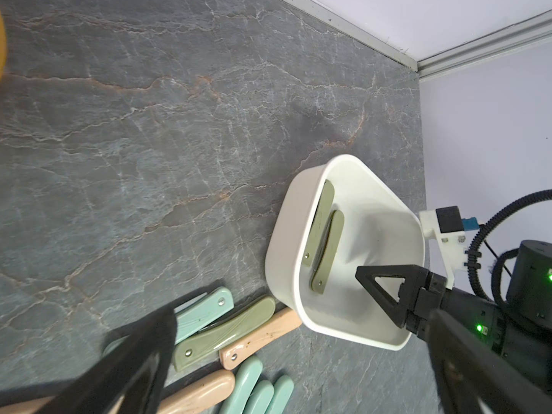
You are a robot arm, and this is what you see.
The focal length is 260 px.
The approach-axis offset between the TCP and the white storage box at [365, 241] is 22.7cm.
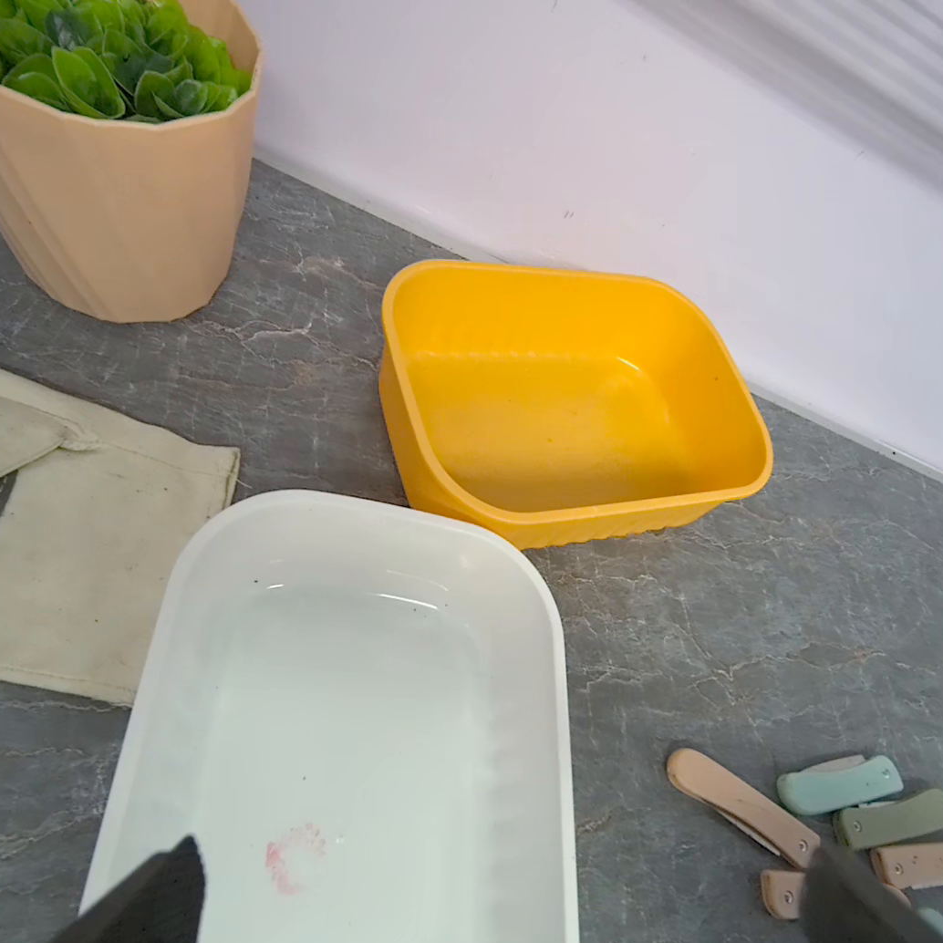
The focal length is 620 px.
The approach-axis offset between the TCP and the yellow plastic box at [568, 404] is 37.2cm.
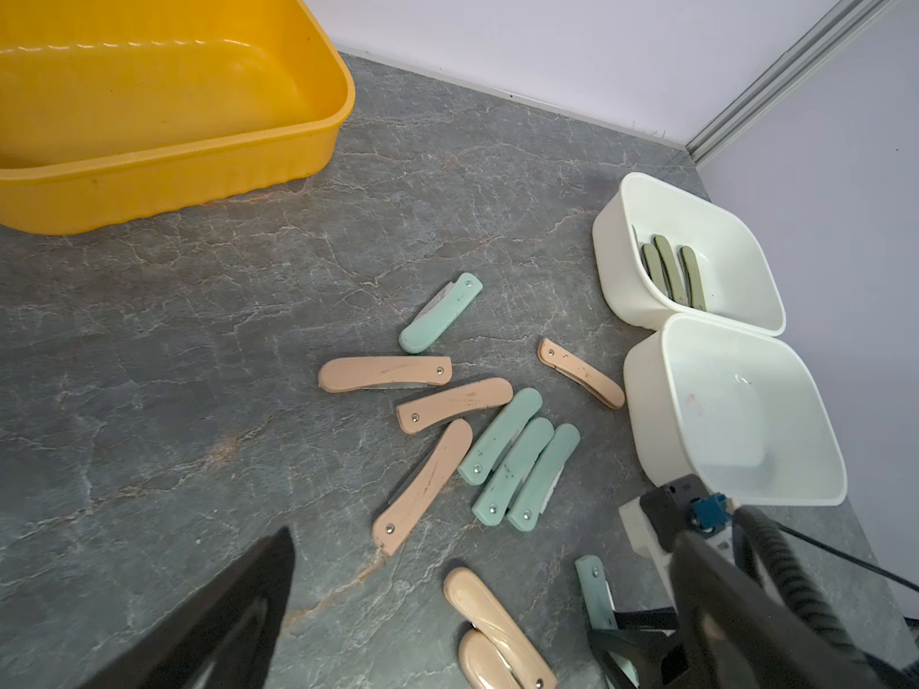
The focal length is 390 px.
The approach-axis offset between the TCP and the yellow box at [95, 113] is 24.7cm.
